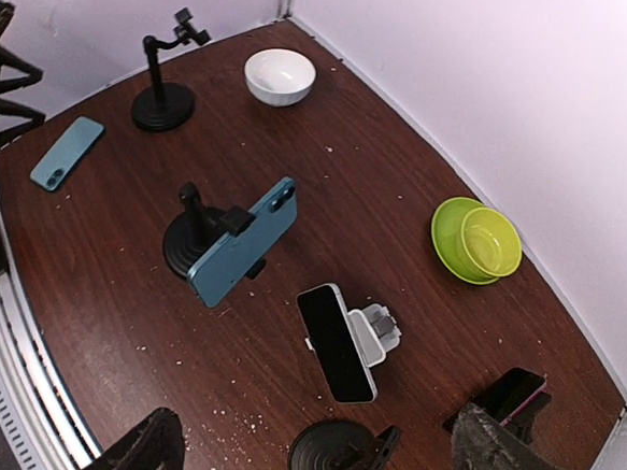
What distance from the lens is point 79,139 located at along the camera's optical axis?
52.0cm

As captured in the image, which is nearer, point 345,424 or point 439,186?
point 345,424

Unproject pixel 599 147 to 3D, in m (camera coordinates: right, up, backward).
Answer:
(0.409, 0.124, -0.400)

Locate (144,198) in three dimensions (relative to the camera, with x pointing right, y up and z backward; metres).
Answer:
(-0.252, 0.054, -0.503)

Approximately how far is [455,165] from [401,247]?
0.229m

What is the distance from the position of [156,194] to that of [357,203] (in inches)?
12.07

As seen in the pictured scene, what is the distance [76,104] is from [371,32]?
583mm

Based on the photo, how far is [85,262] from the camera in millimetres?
447

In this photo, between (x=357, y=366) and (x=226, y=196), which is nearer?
(x=357, y=366)

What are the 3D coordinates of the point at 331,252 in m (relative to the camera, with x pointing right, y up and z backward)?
(0.026, -0.024, -0.517)

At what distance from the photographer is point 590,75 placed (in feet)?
1.184

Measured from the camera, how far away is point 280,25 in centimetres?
73.3

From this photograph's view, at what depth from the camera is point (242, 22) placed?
749 mm

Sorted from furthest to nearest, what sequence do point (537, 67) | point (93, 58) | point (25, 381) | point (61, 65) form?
1. point (93, 58)
2. point (61, 65)
3. point (537, 67)
4. point (25, 381)

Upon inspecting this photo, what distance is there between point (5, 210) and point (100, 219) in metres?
0.194

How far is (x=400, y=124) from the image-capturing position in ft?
2.133

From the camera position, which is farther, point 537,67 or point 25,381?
point 537,67

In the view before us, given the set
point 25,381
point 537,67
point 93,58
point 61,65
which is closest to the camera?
point 25,381

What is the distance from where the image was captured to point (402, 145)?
62.7 cm

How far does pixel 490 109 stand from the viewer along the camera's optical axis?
1.720ft

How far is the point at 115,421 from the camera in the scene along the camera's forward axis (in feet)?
1.214

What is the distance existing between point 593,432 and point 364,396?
1.565ft

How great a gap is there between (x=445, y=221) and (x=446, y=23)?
1.077 ft
